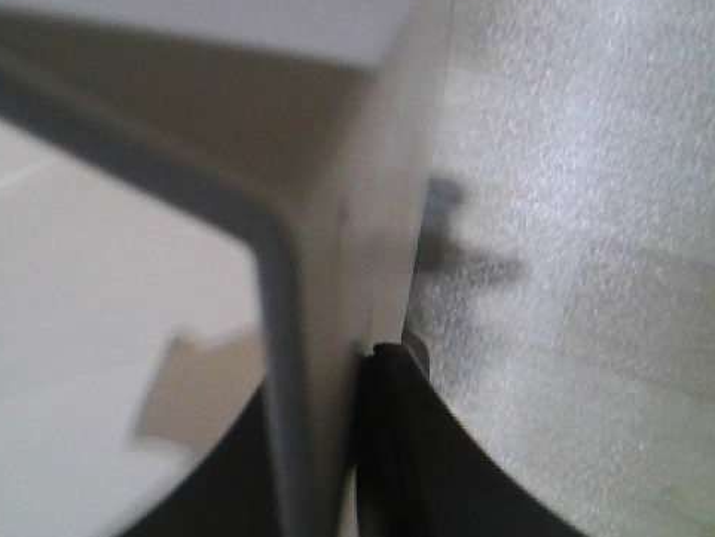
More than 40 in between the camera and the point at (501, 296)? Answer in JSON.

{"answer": false}

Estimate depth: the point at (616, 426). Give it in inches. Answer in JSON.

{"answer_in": 29.8}

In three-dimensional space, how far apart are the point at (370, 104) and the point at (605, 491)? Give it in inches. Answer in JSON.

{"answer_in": 30.4}

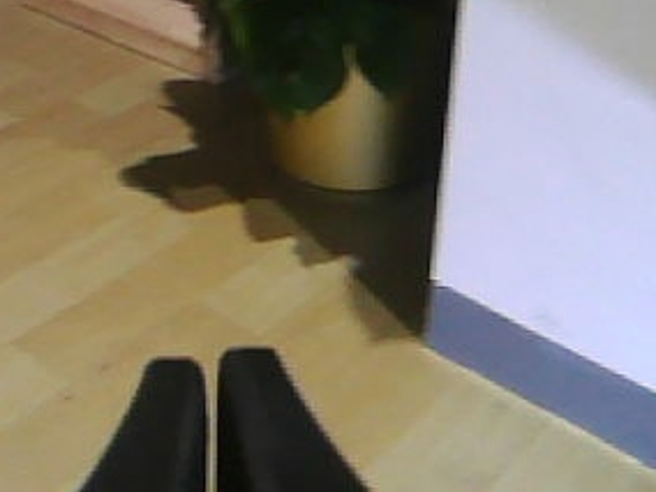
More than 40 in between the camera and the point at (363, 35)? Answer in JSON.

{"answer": true}

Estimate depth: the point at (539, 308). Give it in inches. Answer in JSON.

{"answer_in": 58.0}

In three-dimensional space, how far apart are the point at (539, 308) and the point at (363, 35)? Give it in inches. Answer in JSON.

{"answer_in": 18.5}

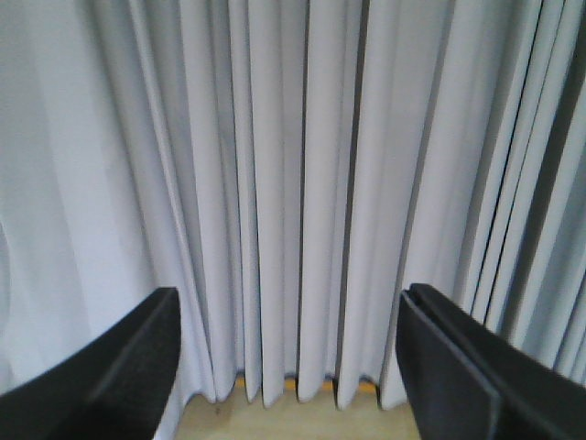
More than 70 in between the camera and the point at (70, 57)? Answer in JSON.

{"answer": false}

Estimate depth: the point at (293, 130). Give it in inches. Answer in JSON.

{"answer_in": 38.3}

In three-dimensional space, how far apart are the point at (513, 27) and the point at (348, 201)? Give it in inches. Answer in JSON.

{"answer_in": 18.5}

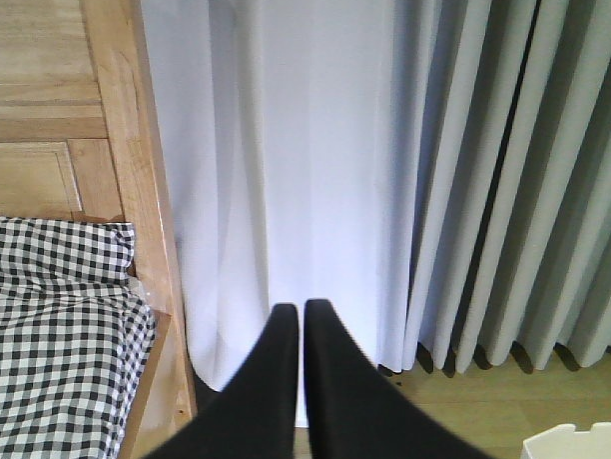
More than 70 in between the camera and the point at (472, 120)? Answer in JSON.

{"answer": false}

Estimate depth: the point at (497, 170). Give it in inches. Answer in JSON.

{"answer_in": 41.2}

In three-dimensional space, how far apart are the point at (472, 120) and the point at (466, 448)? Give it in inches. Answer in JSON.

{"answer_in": 40.7}

